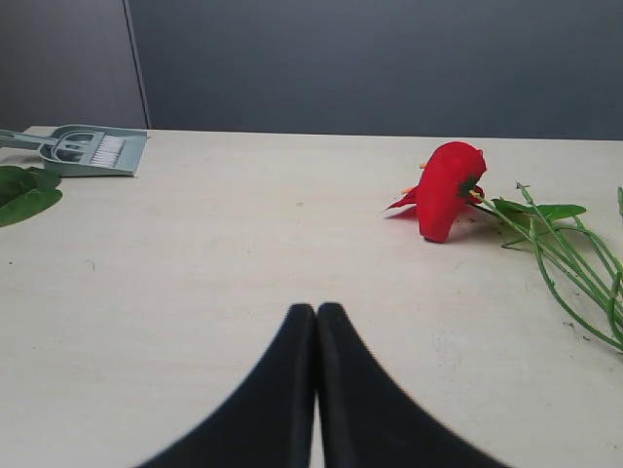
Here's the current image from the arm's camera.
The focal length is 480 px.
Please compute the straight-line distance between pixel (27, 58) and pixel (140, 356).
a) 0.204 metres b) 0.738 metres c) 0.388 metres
b)
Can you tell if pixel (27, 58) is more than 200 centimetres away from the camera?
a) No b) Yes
a)
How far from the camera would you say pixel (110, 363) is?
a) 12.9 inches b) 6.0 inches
a)
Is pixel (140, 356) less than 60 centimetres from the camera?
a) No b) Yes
b)
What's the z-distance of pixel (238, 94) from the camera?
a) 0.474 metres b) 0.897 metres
b)
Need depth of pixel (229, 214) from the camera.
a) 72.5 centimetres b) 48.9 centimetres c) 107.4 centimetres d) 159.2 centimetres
b)
